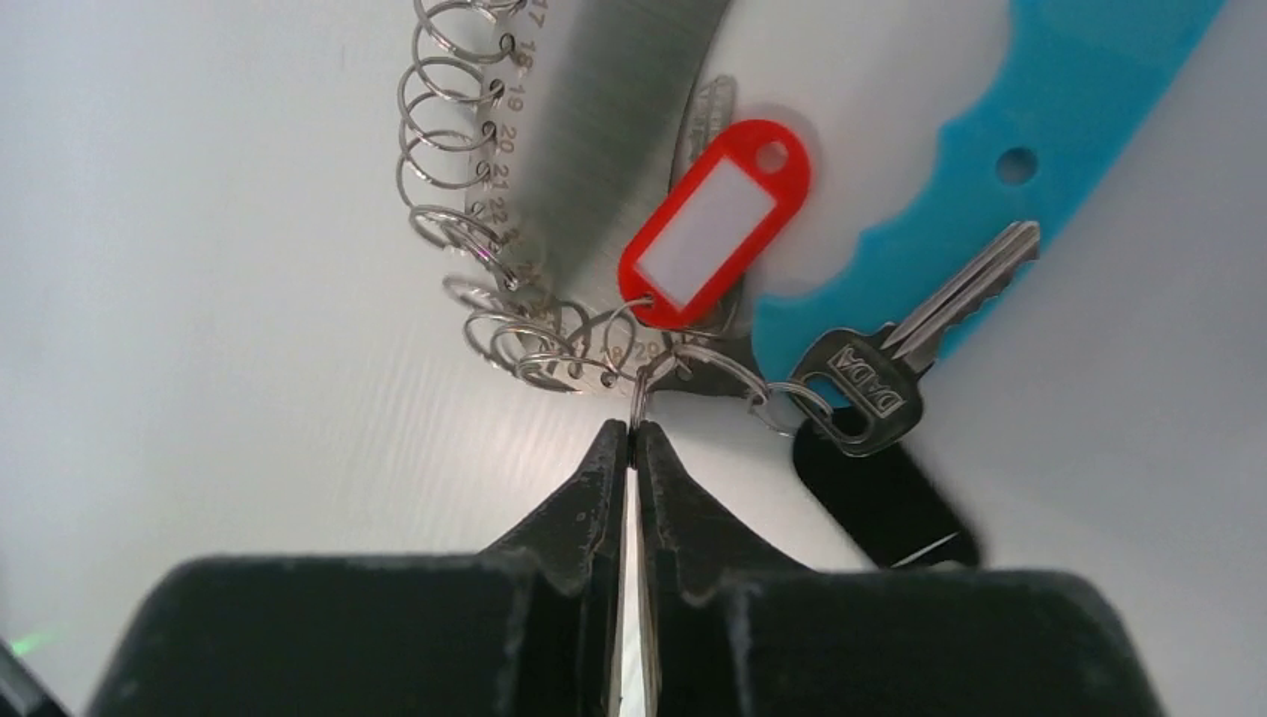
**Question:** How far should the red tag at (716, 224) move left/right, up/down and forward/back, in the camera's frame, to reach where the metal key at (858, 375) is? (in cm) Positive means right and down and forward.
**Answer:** (2.7, 3.0, -0.3)

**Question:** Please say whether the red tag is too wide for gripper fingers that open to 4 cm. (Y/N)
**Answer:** N.

